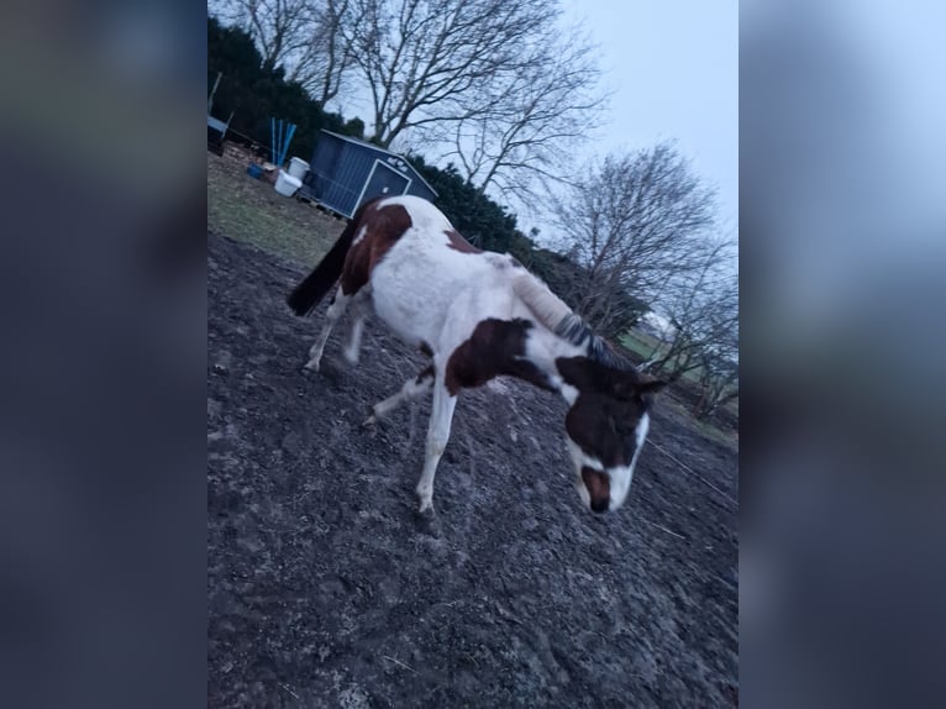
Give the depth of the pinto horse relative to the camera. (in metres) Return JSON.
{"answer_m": 2.56}
